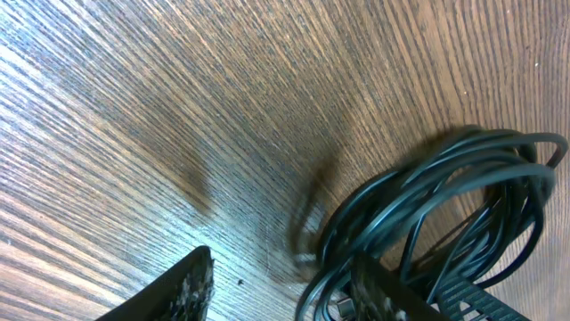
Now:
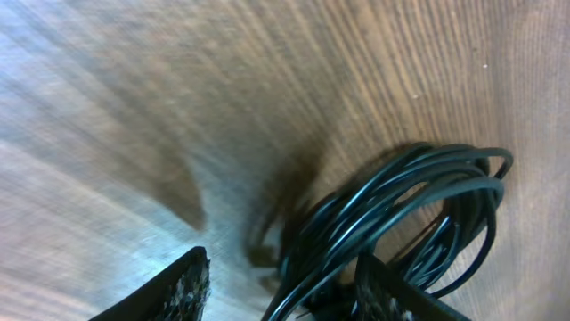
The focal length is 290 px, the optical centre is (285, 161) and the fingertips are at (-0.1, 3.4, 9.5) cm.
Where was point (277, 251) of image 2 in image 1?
[317, 239]
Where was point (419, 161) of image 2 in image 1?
[457, 148]
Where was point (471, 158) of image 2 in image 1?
[515, 144]
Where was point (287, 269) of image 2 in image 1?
[325, 257]
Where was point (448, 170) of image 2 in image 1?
[487, 157]
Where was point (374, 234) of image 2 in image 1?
[407, 224]
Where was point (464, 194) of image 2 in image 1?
[507, 182]
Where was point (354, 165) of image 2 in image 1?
[401, 157]
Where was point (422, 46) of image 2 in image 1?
[476, 43]
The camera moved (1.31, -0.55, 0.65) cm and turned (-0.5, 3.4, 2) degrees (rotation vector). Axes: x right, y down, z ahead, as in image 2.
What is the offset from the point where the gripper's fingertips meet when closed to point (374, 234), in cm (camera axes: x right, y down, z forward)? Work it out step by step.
In image 1: (407, 224)
Lens distortion: small
With the camera's turn undone = (407, 224) rotated by (0.5, -3.4, -2) degrees = (389, 216)
Parallax in y = 216 - 234 = -18 px
Pixels from centre = 216 - 161 = 55 px
Depth = (focal length × move down - pixels from centre × move ahead) / parallax = (290 × (-0.55) - 55 × 0.65) / (-18) = (-159.5 - 35.75) / (-18) = -195.25 / (-18) = 10.8 cm
Right of the camera = (x - centre x) × depth / focal length = (374 - 285) × 10.8 / 290 = 3.3 cm
Down from the camera = (y - centre y) × depth / focal length = (234 - 161) × 10.8 / 290 = 2.7 cm
Offset = (right, down, depth) - fingertips = (3.3, 2.7, 10.8) - (-0.1, 3.4, 9.5) = (3.4, -0.7, 1.3) cm
If I closed now, would that point be between the fingertips? no
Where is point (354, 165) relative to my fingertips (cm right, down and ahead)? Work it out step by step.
In image 1: (401, 157)
Lens distortion: small
With the camera's turn undone = (401, 157) rotated by (0.5, -3.4, -2) degrees = (381, 151)
Parallax in x = 381 - 354 = 27 px
Pixels from centre = 381 - 285 = 96 px
Depth = (focal length × move right - pixels from centre × move ahead) / parallax = (290 × 1.31 - 96 × 0.65) / 27 = (379.9 - 62.4) / 27 = 317.5 / 27 = 11.8 cm
Right of the camera = (x - centre x) × depth / focal length = (354 - 285) × 11.8 / 290 = 2.8 cm
Down from the camera = (y - centre y) × depth / focal length = (165 - 161) × 11.8 / 290 = 0.2 cm
Offset = (right, down, depth) - fingertips = (2.8, 0.2, 11.8) - (-0.1, 3.4, 9.5) = (2.9, -3.2, 2.3) cm
If I closed now, would that point be between the fingertips? no
